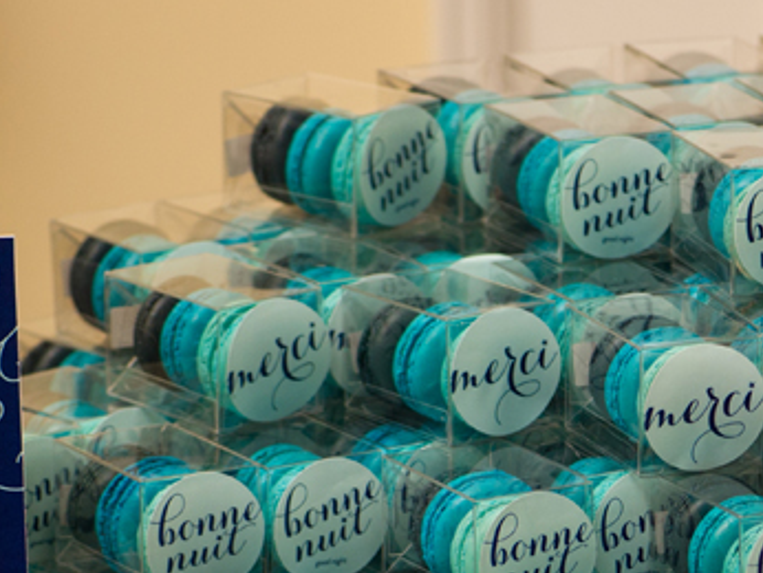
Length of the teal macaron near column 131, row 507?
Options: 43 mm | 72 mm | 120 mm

43 mm

